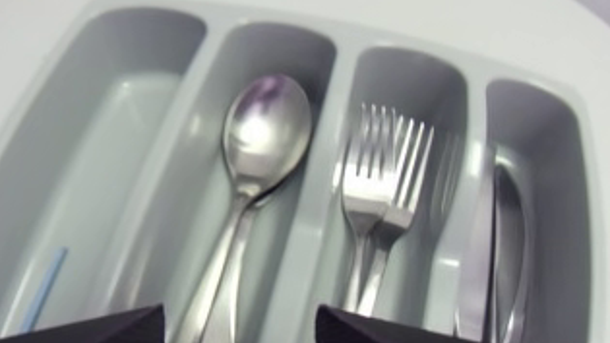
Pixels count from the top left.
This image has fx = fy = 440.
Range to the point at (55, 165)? 21.1 centimetres, roughly.
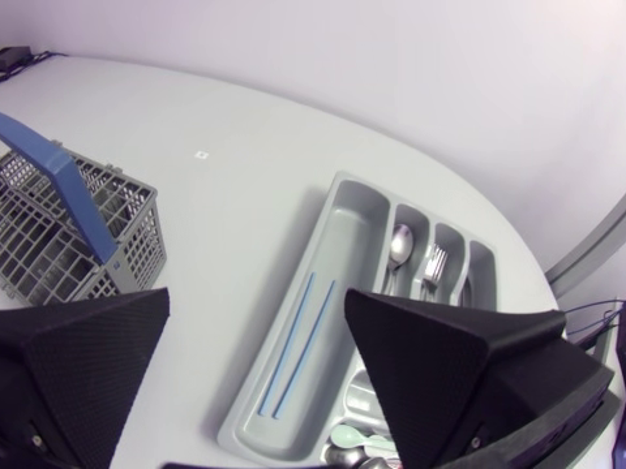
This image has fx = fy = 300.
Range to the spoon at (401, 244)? 39.9 centimetres, roughly.
